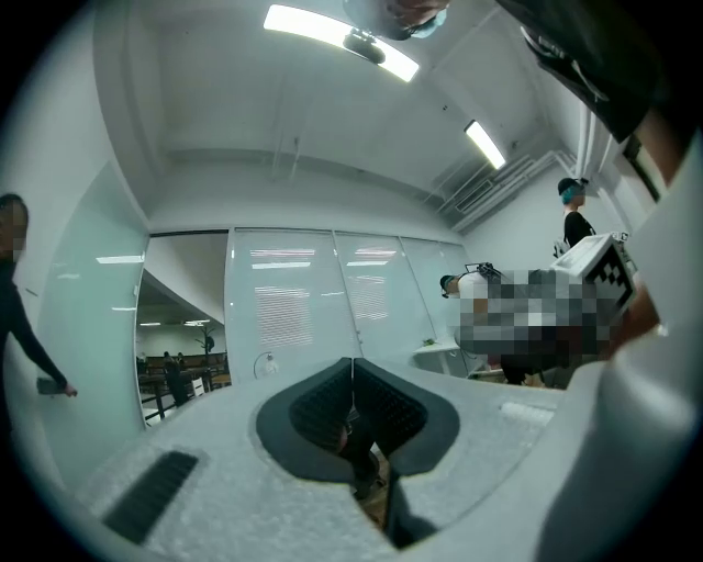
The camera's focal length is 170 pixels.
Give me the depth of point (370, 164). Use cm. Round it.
Around 223 cm.
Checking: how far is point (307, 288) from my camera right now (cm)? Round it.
Around 152 cm.
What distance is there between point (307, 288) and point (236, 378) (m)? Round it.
Around 0.97 m.
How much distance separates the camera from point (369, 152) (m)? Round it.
Around 2.03 m.
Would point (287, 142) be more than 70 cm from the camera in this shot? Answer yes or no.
Yes.
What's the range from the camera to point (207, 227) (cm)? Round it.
Around 129 cm.
